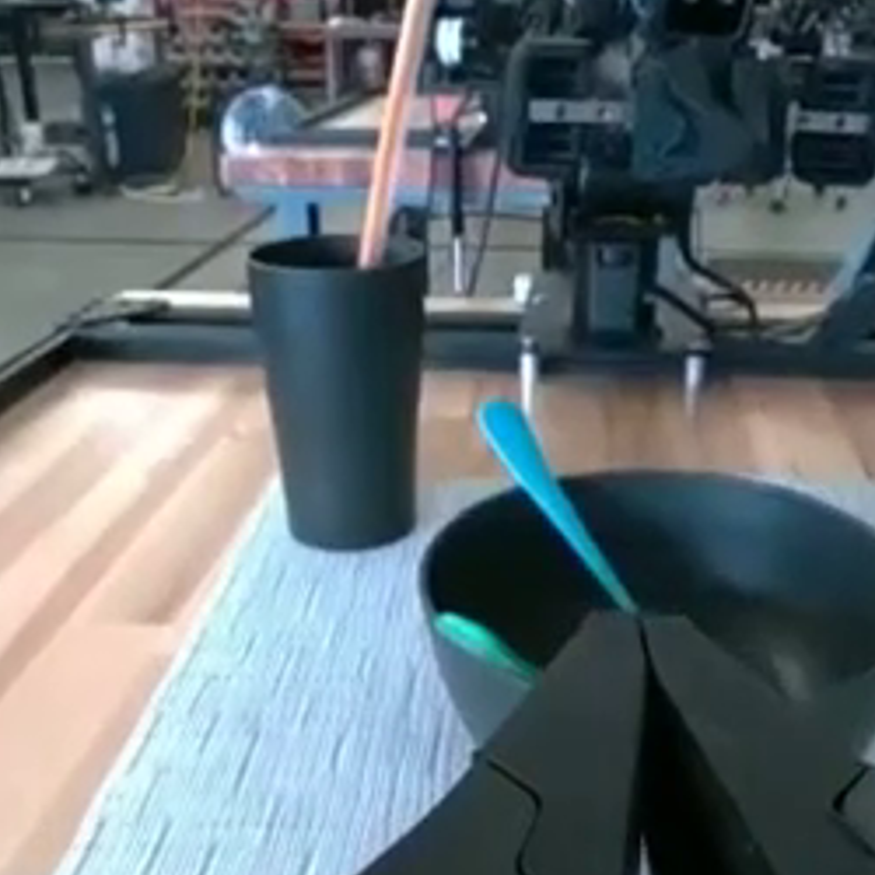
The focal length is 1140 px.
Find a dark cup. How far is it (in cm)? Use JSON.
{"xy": [337, 309], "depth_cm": 46.6}
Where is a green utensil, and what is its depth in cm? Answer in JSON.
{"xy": [477, 642], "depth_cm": 29.9}
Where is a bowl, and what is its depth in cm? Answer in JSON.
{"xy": [740, 558], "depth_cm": 40.5}
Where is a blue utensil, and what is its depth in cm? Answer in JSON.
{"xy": [509, 432], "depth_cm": 40.2}
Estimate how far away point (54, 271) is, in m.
3.861
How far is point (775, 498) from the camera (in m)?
0.397
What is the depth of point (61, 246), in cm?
404.9
